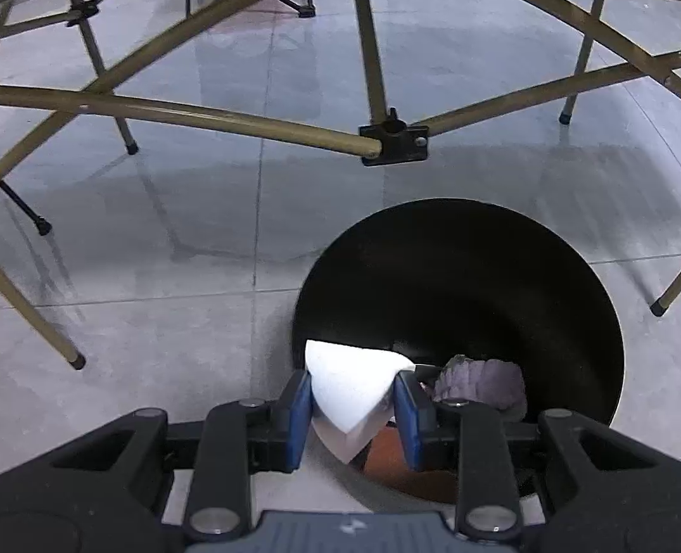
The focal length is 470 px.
camera to the folded white tissue at (351, 388) distance pls
(in inches) Answer in JSON.
=> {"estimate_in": 5.6}
does the point at (654, 99) exceed 60 inches in distance from the camera
Answer in JSON.
=> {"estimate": false}
Say how far the folded white tissue at (351, 388) is from the black bin at (598, 324). (in inches) Answer in JSON.
=> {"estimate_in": 9.0}
Which one is closer up, the point at (526, 97) or the point at (647, 227)? Answer in JSON.
=> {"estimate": "point at (526, 97)"}
Measure how far the point at (31, 61) and the point at (377, 152) are from each other. (in inches) Answer in JSON.
=> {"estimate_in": 53.0}
Can you measure the point at (376, 390) to the point at (325, 102)? (in inches) Answer in JSON.
=> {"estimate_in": 30.9}
What distance is there between the point at (654, 99) and the point at (526, 97)? (in inches) Answer in JSON.
=> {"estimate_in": 34.1}
